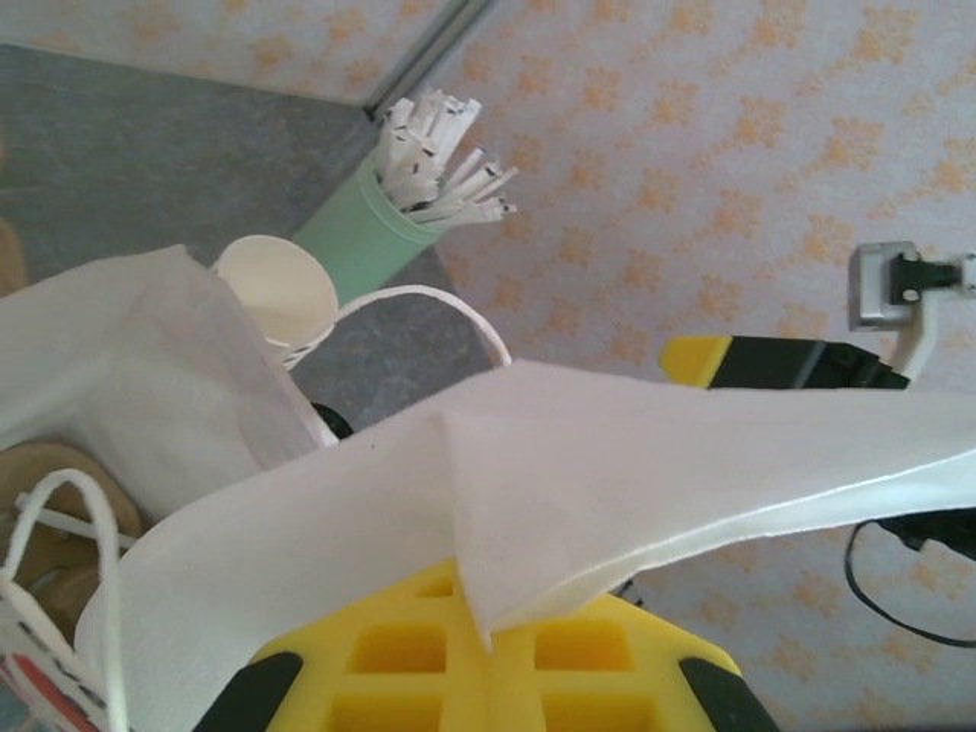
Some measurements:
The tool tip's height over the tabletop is 41.6 cm.
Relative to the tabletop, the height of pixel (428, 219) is 16.8 cm.
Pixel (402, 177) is 18.6 cm above the tabletop.
